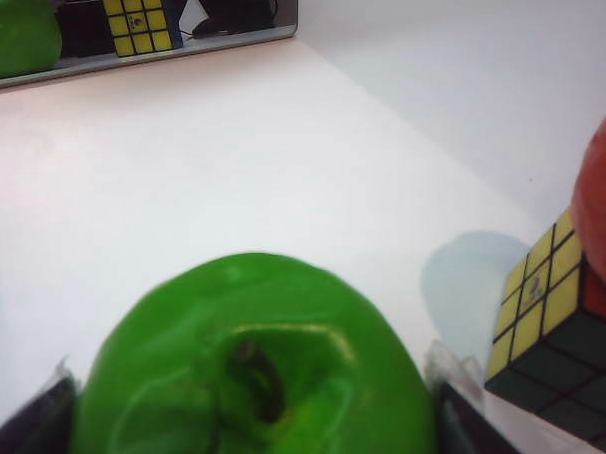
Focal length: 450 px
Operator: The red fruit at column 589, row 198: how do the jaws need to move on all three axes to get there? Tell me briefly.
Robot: It's 3.3 inches right, 1.1 inches up and 1.5 inches forward.
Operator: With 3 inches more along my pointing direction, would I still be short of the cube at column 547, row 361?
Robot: No
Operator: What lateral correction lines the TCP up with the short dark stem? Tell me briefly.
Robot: 0.2 inches right or so.
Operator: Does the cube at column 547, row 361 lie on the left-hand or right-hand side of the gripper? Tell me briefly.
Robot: The cube at column 547, row 361? right.
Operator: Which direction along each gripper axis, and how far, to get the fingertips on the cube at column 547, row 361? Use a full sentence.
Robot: Move the gripper 3.4 inches right, 1.1 inches down and 1.5 inches forward.
